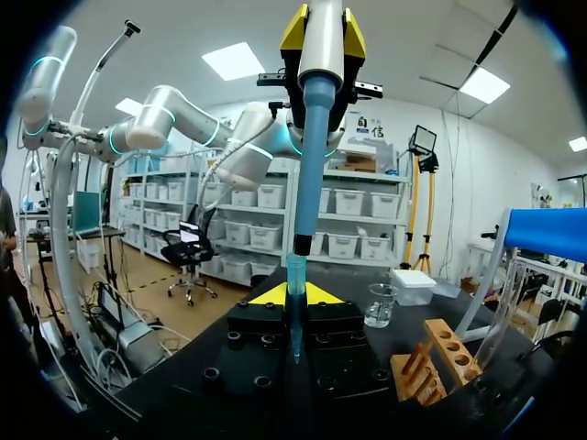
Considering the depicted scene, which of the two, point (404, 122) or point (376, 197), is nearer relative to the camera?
point (376, 197)

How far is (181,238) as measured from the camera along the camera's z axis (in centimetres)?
179.6

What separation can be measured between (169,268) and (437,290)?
292.0 centimetres

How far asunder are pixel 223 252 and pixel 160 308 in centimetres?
112.3

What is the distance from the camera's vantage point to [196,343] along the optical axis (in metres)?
0.234

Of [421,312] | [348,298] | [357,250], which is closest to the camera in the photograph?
[421,312]

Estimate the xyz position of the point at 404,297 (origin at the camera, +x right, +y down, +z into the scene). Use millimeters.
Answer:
(278, 217, 415)

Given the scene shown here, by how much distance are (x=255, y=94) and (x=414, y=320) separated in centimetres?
307.5

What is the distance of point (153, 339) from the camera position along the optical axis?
0.625 meters

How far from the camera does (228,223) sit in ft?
6.652

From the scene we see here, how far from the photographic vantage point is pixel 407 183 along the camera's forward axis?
1691 mm

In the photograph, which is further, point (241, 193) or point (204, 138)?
point (241, 193)

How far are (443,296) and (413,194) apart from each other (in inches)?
53.22

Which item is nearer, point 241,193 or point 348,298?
point 348,298

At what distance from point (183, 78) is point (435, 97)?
3.451 metres

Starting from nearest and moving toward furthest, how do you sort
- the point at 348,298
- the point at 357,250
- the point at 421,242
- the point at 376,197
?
the point at 348,298, the point at 376,197, the point at 357,250, the point at 421,242

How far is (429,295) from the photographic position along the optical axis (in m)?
0.398

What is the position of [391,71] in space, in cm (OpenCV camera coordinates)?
(107.3, -162.5, 157.5)

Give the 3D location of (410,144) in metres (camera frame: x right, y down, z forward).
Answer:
(1.042, -0.642, 1.484)

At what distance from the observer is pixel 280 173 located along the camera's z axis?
2036mm

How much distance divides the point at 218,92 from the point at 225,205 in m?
1.825

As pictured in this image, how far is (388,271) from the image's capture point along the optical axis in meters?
1.922

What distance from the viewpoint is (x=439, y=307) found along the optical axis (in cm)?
37.0
